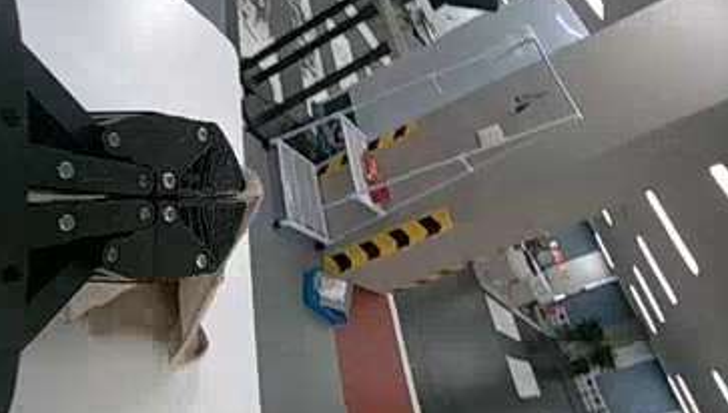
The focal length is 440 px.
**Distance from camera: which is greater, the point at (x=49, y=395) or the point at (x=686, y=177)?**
point at (x=686, y=177)

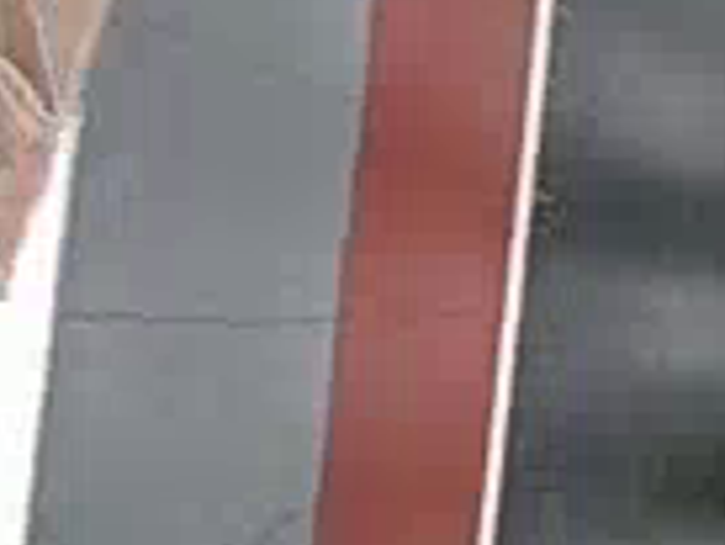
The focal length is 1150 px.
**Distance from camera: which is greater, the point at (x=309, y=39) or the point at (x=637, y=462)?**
point at (x=637, y=462)

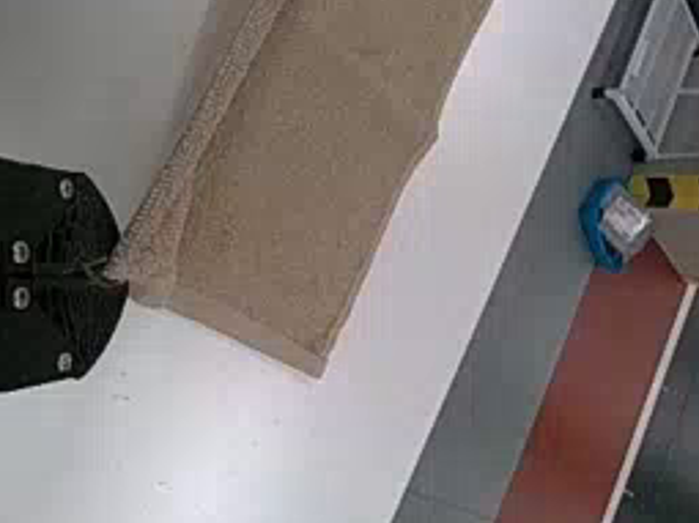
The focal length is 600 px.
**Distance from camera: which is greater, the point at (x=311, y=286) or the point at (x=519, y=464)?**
point at (x=519, y=464)

